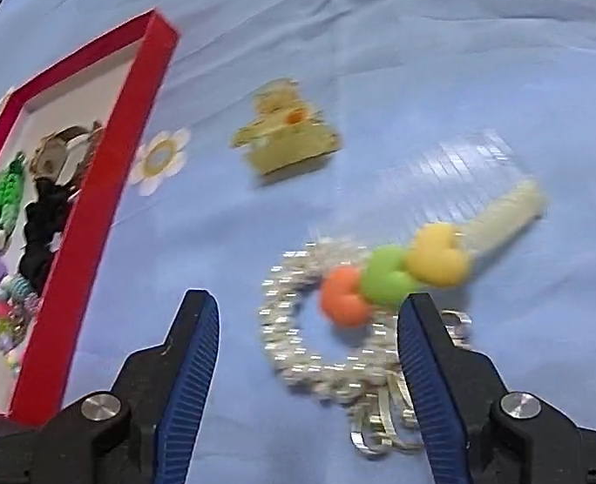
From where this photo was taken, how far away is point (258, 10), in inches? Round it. 12 inches
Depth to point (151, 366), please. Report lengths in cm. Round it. 9 centimeters
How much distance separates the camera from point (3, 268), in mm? 346 millimeters
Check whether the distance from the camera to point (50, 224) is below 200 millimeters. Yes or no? No
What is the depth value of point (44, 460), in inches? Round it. 3 inches
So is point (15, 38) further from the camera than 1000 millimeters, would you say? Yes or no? No
